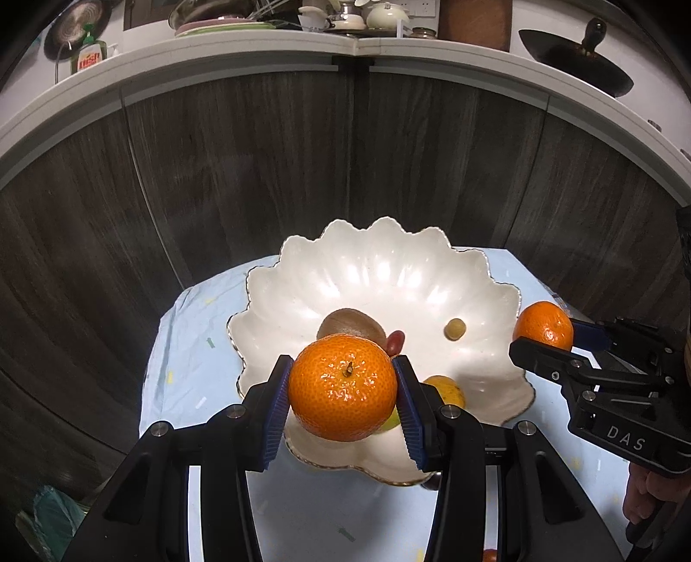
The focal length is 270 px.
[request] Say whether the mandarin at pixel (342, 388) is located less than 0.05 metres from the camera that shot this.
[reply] no
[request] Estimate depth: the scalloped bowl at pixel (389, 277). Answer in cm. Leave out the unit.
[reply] 32.2
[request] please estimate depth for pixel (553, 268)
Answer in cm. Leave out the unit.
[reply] 37.4
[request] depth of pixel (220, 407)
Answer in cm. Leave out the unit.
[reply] 21.5
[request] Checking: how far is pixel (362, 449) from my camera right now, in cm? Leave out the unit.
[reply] 18.1
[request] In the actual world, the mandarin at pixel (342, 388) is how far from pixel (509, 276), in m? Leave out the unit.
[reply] 0.374
